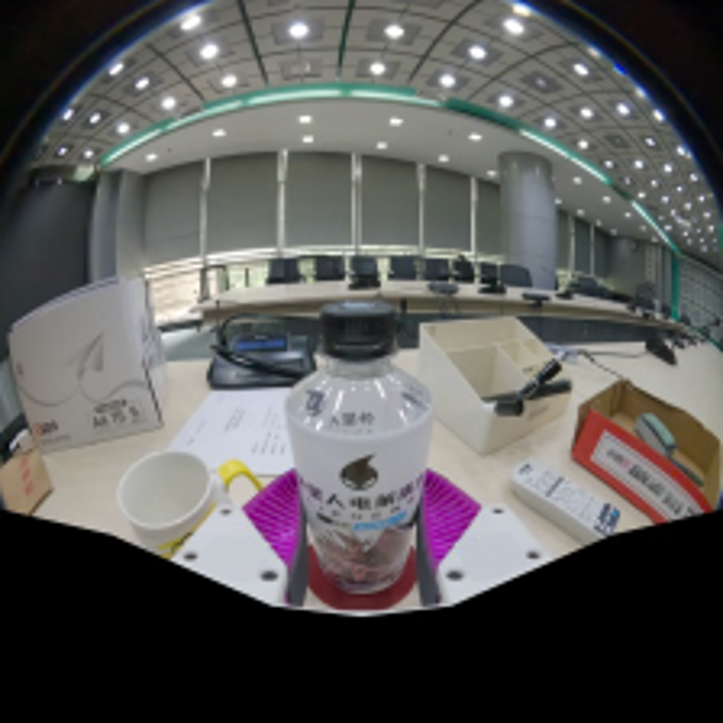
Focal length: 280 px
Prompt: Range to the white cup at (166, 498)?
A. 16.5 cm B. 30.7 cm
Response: A

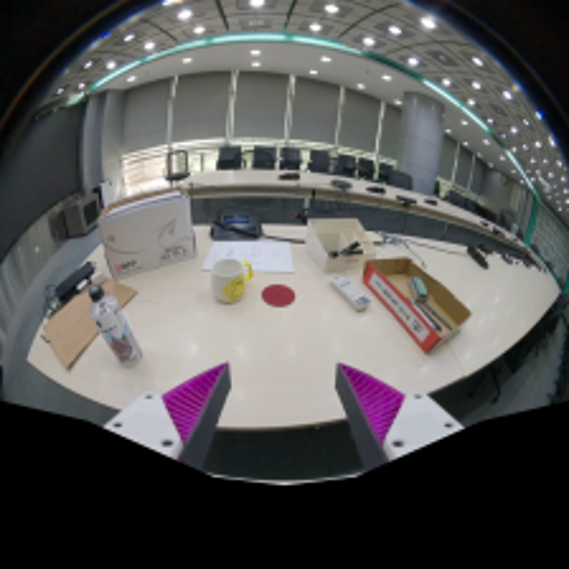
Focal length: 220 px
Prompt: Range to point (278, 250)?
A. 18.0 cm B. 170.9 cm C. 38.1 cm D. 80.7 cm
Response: D

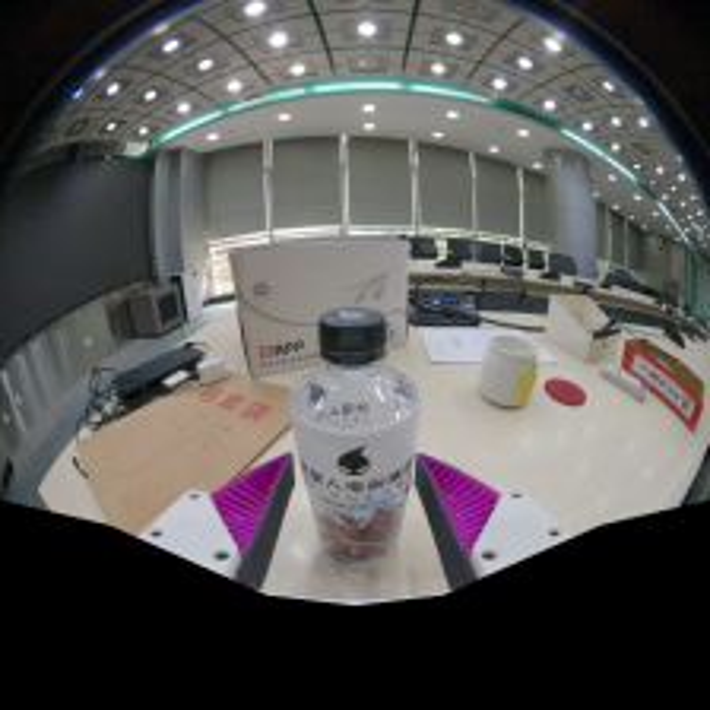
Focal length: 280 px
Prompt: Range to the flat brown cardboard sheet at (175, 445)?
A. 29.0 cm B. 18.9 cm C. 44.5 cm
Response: A

